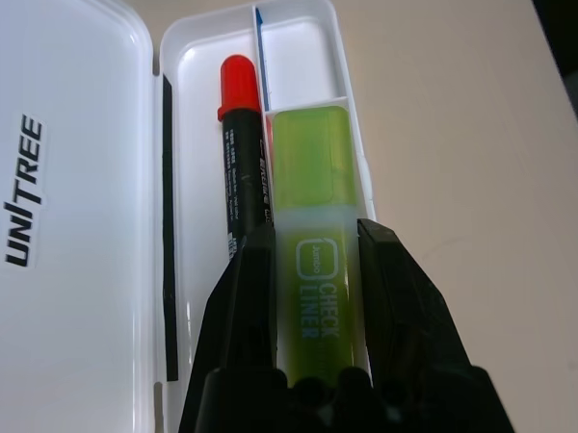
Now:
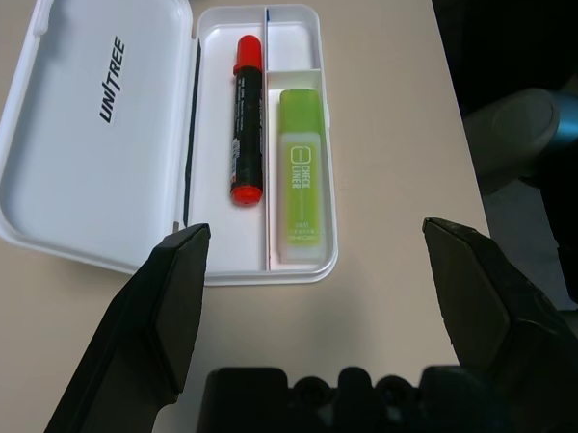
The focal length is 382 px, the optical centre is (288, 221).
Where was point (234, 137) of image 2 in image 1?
[229, 229]
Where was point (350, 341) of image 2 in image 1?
out of view
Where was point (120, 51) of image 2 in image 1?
[35, 137]
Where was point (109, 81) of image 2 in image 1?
[18, 195]
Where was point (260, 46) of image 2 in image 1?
[253, 68]
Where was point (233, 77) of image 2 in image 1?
[219, 123]
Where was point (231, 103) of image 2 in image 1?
[221, 165]
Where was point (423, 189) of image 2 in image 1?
[527, 275]
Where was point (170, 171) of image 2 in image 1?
[142, 298]
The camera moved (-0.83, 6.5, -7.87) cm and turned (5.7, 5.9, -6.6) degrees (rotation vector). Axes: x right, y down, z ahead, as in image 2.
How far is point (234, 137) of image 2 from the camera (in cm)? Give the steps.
Match in image 1: (229, 229)
Lens distortion: small
Without the rotation = (229, 229) rotated by (-5.7, -5.9, 6.6) degrees = (185, 258)
Parallax in y = 258 - 137 = 121 px
Pixels from centre = 258 - 221 = 37 px
Depth = (focal length * move down - pixels from centre * move ahead) / parallax = (382 * 6.5 - 37 * (-7.87)) / 121 = (2483 - (-291.19)) / 121 = 2774.19 / 121 = 22.9 cm
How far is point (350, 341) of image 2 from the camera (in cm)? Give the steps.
Match in image 1: out of view, so can't triangulate
Depth ~ 19.4 cm
